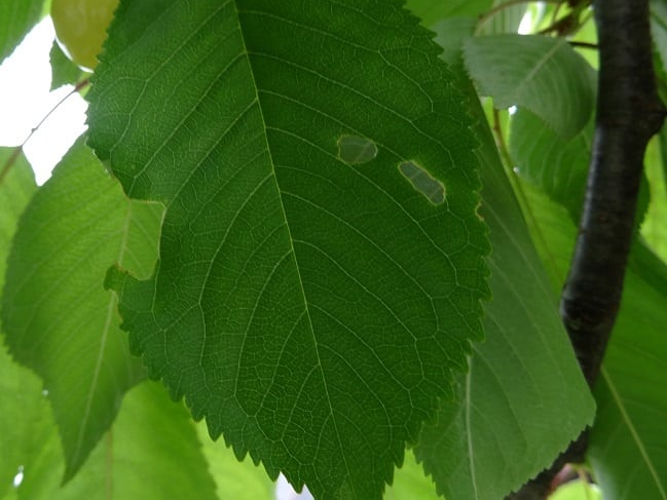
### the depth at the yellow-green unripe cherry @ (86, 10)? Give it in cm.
27.4 cm.

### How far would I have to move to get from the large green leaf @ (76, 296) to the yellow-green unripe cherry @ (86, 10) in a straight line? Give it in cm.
5.7 cm.

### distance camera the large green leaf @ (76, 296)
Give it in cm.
28.8 cm.

